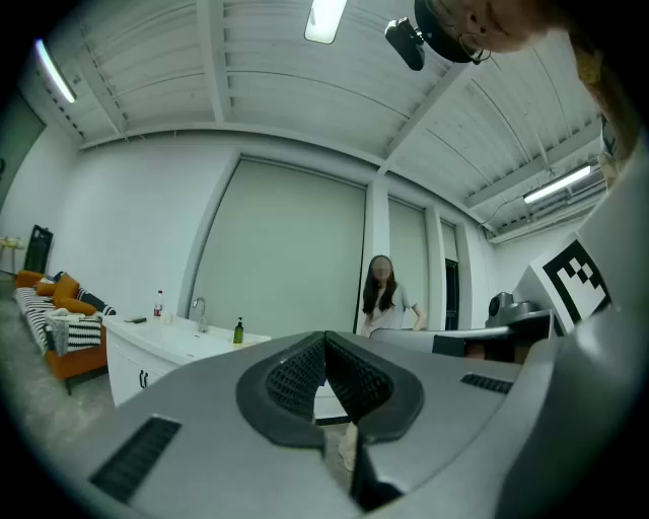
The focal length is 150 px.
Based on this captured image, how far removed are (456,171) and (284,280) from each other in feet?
9.179

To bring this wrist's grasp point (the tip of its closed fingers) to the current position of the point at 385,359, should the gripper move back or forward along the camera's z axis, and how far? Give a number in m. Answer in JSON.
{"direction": "back", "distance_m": 0.043}

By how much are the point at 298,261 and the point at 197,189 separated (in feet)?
4.188

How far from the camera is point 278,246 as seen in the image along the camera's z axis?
4.887ft

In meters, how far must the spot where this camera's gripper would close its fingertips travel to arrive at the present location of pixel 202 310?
1.331

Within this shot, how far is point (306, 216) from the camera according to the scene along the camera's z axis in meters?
1.642

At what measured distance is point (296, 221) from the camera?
1.596 m

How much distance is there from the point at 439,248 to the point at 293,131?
238.1cm

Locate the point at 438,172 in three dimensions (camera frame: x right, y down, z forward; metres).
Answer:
(1.682, -1.260, 1.780)

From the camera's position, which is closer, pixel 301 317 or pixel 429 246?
pixel 301 317

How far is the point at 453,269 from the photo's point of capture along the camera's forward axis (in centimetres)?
231.3

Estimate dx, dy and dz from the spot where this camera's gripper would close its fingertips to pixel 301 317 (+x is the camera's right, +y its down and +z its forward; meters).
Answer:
(-0.229, 0.529, 1.315)

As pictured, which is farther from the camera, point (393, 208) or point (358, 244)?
point (393, 208)

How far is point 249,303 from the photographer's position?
131.0cm

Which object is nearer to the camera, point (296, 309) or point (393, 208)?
point (296, 309)

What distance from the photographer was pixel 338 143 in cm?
149.1

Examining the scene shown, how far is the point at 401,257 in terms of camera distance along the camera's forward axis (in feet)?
6.161

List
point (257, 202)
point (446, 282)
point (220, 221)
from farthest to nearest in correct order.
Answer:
point (446, 282) → point (257, 202) → point (220, 221)

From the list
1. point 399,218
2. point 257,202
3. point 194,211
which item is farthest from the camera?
point 399,218

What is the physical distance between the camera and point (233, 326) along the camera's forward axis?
4.006 ft

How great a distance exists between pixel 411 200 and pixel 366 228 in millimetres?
991

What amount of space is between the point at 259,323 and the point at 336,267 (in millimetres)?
956

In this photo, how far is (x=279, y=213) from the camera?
155.7 cm

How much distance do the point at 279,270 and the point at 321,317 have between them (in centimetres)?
63.9

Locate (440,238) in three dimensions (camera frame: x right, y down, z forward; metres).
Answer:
(1.698, -0.283, 1.921)

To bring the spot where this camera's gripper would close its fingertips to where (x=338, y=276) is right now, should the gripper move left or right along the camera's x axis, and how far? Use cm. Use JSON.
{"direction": "right", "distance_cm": 13.8}

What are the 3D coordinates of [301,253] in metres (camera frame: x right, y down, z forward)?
(-0.232, -0.042, 1.546)
